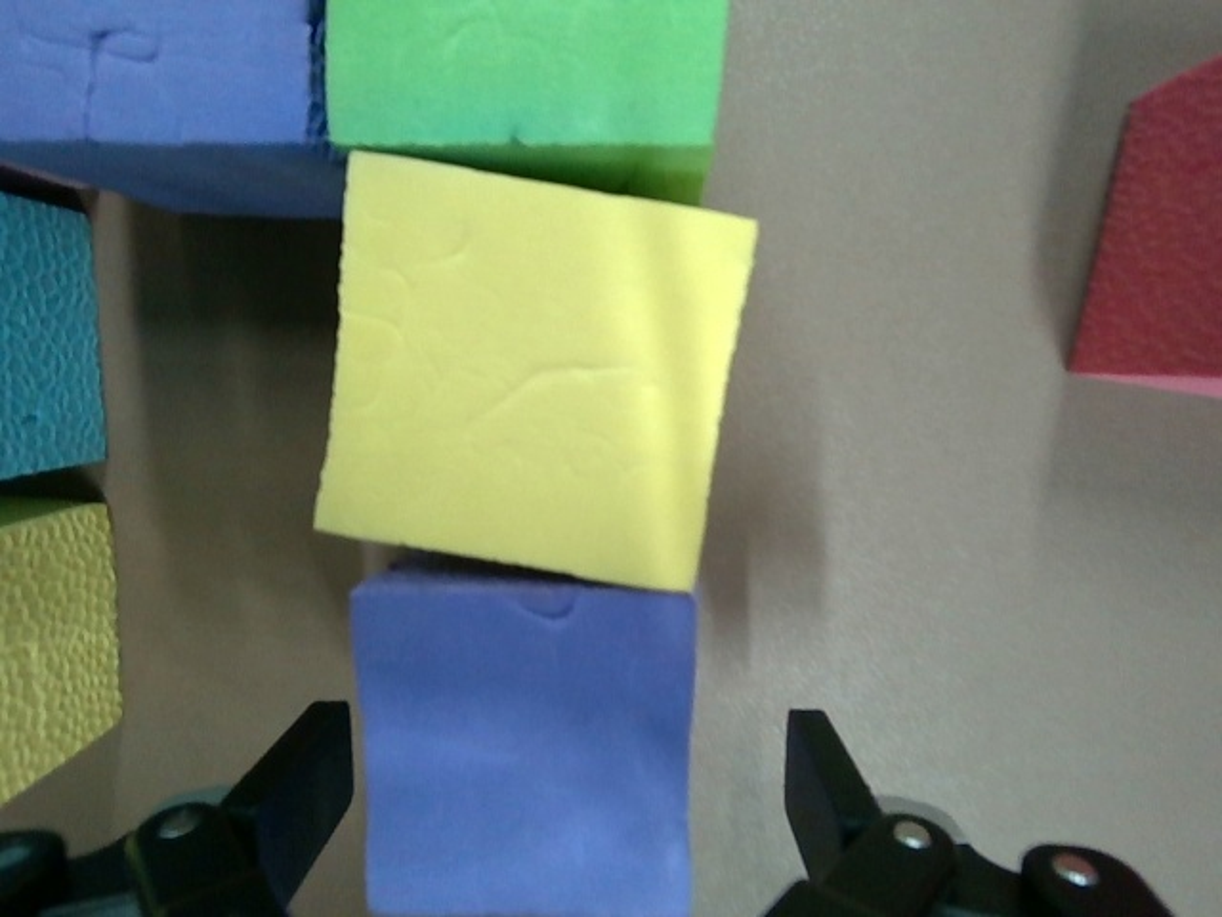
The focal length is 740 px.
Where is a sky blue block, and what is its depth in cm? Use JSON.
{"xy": [527, 702], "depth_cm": 12.4}
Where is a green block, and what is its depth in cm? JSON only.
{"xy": [592, 94], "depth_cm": 10.7}
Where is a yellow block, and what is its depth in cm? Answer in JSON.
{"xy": [531, 362], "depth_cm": 11.3}
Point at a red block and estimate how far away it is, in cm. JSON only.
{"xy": [1152, 319], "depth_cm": 14.2}
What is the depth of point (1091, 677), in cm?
17.7
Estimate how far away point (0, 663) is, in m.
0.153
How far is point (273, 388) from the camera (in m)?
0.176
